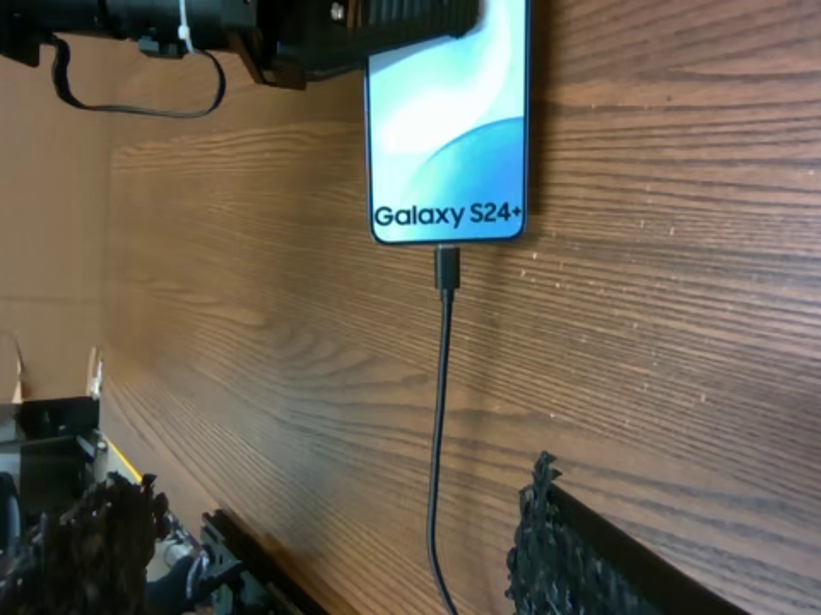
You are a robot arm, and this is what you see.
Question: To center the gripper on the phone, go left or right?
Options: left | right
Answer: right

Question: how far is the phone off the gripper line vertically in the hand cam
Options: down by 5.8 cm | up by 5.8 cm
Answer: up by 5.8 cm

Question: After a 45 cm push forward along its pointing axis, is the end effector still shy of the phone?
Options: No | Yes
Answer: No

